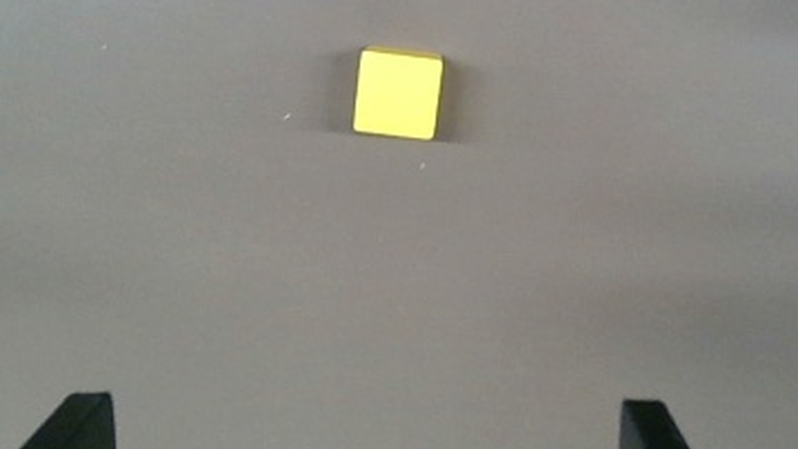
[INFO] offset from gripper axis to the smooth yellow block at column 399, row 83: Left: 0.6 cm, up: 3.2 cm.
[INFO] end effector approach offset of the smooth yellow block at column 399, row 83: 36.7 cm.
